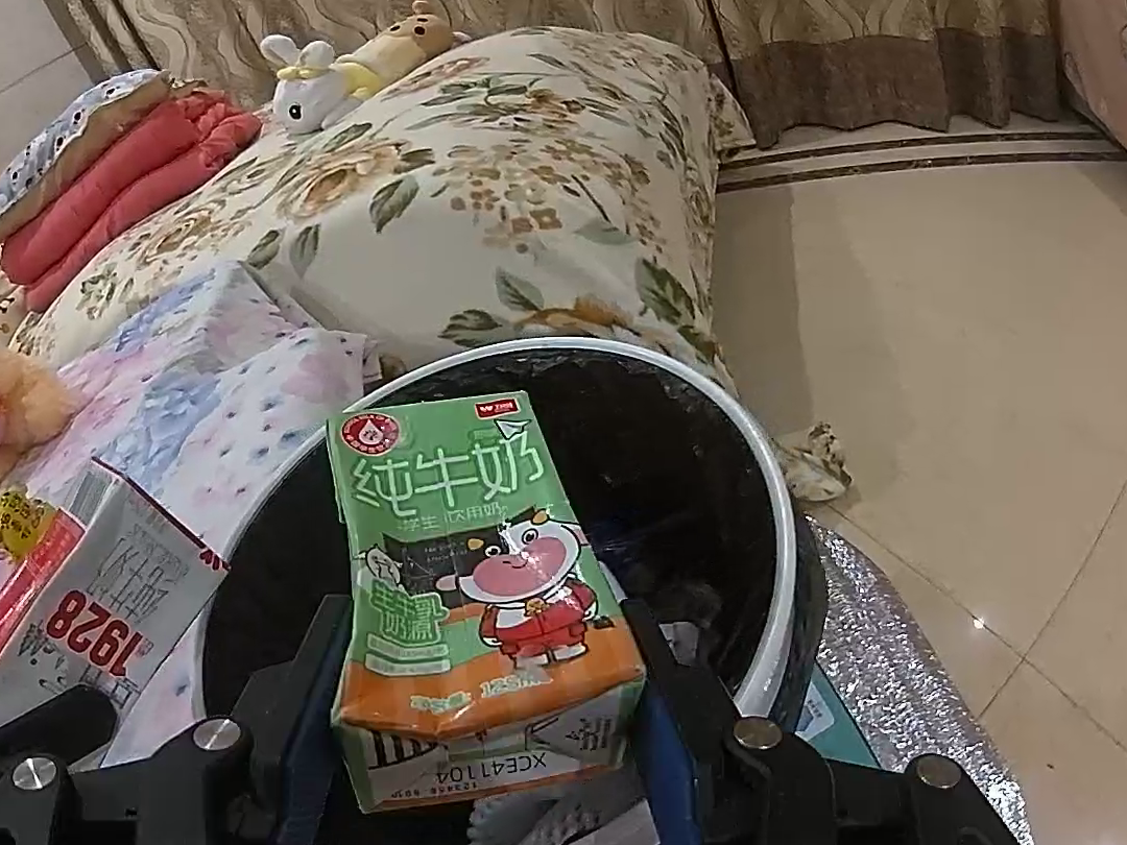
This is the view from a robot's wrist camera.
width of the green carton - 45 mm
